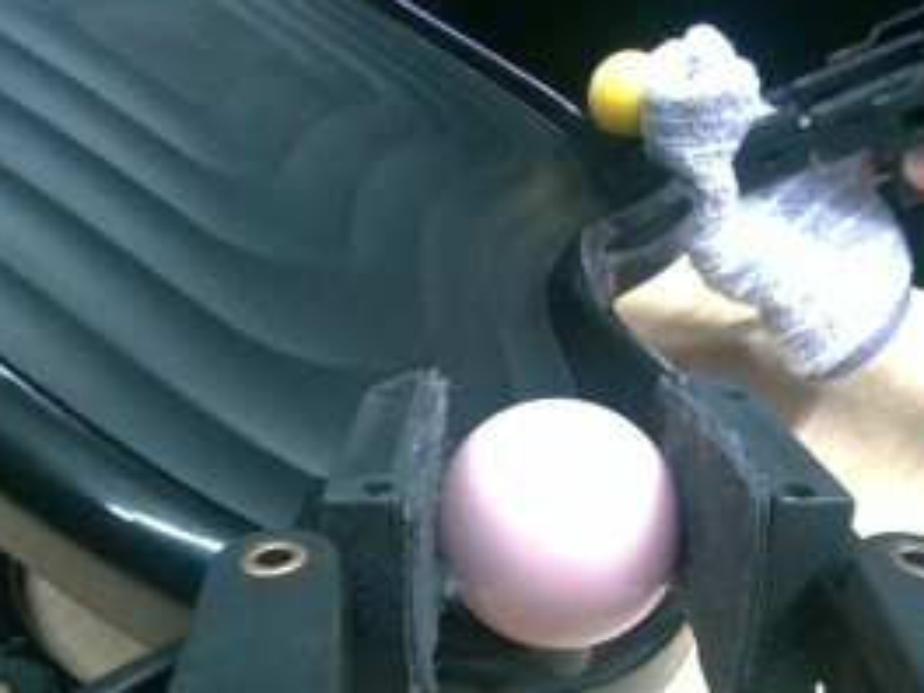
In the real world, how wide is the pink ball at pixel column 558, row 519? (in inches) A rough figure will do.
Approximately 1 inch
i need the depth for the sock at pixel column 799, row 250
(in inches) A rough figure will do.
Approximately 11 inches
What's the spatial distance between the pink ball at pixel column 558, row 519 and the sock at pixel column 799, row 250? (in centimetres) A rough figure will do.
Approximately 24 centimetres
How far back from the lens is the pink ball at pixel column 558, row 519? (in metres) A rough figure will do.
Approximately 0.09 metres
